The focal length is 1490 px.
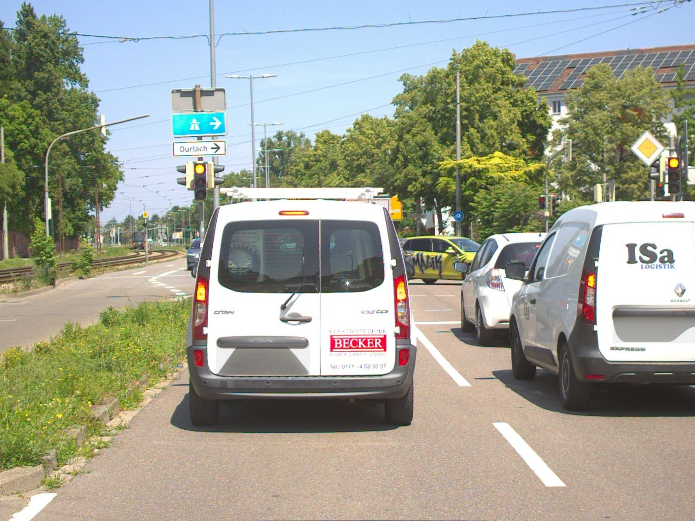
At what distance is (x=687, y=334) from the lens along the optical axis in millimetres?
12186

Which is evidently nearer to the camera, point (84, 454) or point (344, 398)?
point (84, 454)

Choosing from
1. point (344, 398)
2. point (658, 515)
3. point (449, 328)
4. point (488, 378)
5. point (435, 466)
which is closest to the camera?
point (658, 515)

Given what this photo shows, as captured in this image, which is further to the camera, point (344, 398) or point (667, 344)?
point (667, 344)

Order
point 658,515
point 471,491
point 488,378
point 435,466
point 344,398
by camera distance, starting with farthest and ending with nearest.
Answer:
point 488,378 > point 344,398 > point 435,466 > point 471,491 > point 658,515

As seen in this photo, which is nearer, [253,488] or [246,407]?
[253,488]

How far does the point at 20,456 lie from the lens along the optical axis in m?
9.10

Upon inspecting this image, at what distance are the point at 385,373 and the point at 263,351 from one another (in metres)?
0.93

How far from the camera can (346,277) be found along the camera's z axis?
11199mm

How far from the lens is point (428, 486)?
8.93 metres

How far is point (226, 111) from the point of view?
3308 cm

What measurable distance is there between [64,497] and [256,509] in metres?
1.18

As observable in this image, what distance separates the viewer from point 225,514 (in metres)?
8.04

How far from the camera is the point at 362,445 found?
419 inches

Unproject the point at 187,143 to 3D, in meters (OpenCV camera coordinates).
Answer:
(-3.53, -2.56, 32.91)

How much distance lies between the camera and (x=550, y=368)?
49.2 ft

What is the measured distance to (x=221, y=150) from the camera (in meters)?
32.9

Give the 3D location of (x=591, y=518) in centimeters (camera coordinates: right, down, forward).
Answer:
(131, 137, 796)

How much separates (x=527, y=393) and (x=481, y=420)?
234 centimetres

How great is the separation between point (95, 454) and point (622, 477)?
3.51 meters

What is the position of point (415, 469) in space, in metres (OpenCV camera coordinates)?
(0.44, 1.36, 9.70)

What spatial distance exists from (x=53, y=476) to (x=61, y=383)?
3.87 metres

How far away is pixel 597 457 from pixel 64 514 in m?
3.85
